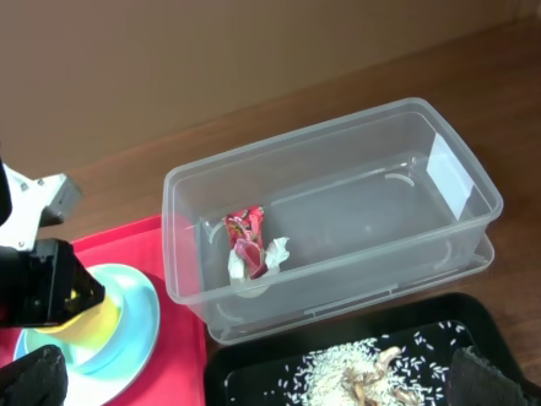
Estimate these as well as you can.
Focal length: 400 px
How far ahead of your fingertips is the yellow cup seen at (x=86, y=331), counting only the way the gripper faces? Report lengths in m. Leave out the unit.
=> 0.242
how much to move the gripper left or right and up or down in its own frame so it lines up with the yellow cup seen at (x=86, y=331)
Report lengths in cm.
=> 17.2 to the left; 19.7 down
